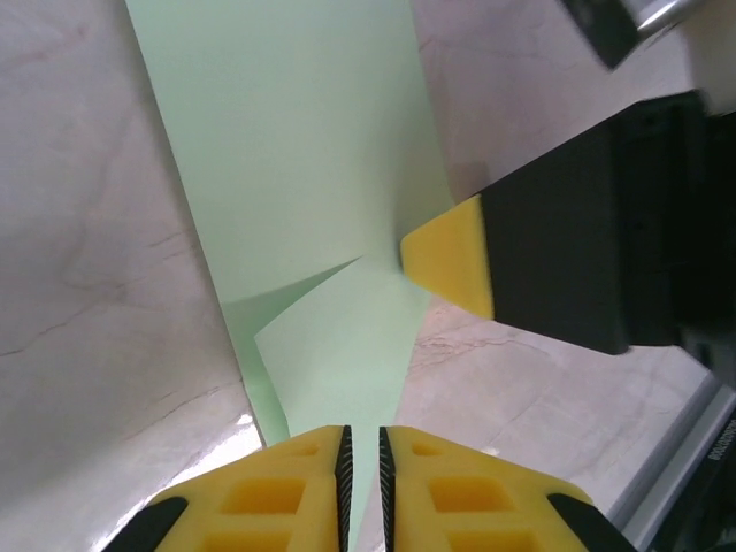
[request] Estimate depth: the spot at pixel (705, 121). Use cm. Leave out the unit.
[reply] 11
[request] Would you say the spot at pixel (368, 316) or the spot at pixel (170, 75) is farther from the camera?
[reply] spot at pixel (368, 316)
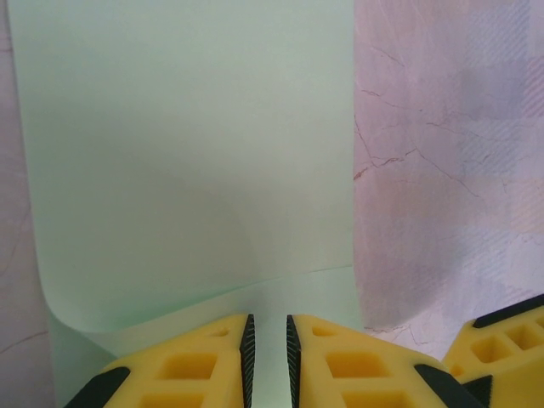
[request] Estimate depth: the spot at pixel (31, 385). Use cm. Leave out the unit.
[reply] 6
[request] Would you say the spot at pixel (313, 234) or the spot at pixel (422, 199) is farther from the camera?
[reply] spot at pixel (422, 199)
